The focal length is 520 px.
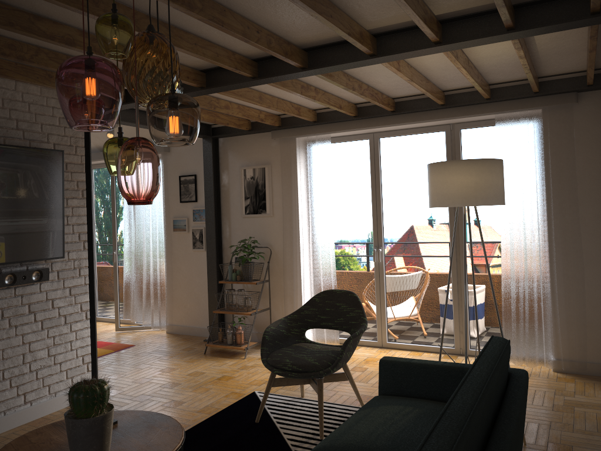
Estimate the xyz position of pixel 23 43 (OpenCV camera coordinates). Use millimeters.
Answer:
(-1610, -926, 3019)

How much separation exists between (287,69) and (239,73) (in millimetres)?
325

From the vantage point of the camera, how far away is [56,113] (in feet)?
13.5

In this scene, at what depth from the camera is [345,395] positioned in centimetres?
407

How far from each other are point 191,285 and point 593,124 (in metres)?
4.58

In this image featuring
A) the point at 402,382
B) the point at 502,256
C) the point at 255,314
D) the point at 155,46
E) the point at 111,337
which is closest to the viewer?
the point at 155,46

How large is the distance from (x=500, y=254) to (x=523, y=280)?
0.38 metres

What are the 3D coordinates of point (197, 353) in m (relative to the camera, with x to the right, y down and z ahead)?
(-1.09, 1.58, 5.50)

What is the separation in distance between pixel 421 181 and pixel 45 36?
366cm

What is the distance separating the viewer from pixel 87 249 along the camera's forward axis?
4.49 meters

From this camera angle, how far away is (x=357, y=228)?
18.3ft

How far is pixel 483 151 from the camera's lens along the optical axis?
4948mm

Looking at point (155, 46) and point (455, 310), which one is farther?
point (455, 310)

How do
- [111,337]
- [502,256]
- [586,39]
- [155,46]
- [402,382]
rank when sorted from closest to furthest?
[155,46]
[402,382]
[586,39]
[502,256]
[111,337]

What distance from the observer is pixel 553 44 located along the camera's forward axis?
3.47m

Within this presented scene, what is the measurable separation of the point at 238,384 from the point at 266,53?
2.74 meters

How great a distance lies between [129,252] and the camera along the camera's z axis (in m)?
6.67

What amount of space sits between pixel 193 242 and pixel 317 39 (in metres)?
3.71

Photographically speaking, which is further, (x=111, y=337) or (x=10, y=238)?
(x=111, y=337)

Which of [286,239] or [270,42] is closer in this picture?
[270,42]

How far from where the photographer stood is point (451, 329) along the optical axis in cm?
509

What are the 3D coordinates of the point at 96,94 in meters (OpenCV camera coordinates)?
(-0.68, -0.36, 1.74)

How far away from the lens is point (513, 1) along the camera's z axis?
2718 millimetres
